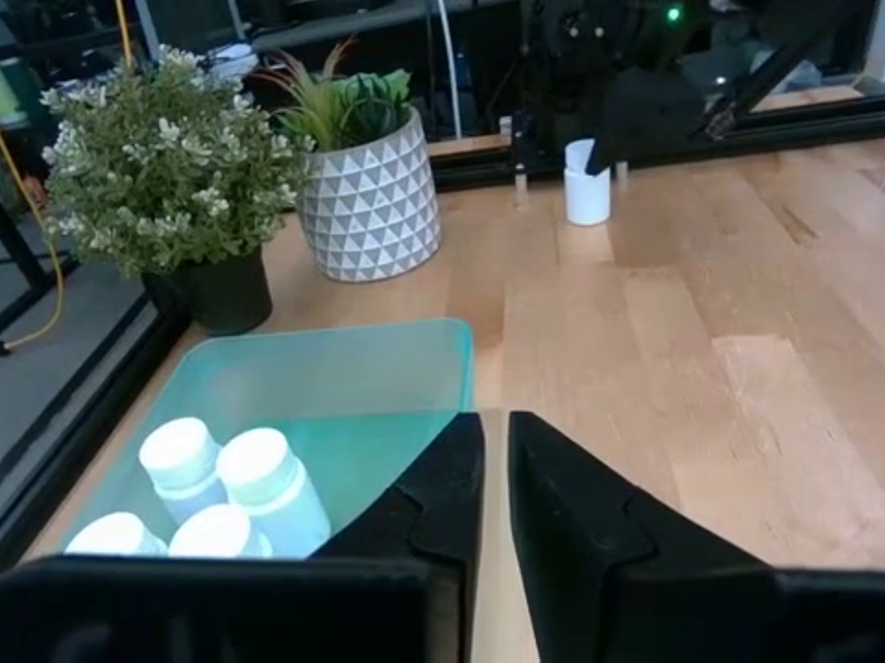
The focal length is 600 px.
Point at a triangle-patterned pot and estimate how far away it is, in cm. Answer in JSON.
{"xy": [368, 211], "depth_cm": 51.1}
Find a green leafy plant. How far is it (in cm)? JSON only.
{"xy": [176, 181], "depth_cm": 40.5}
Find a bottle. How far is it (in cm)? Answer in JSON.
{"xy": [180, 449], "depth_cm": 30.6}
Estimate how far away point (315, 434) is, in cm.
40.3
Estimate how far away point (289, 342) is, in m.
0.383
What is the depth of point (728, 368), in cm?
38.3
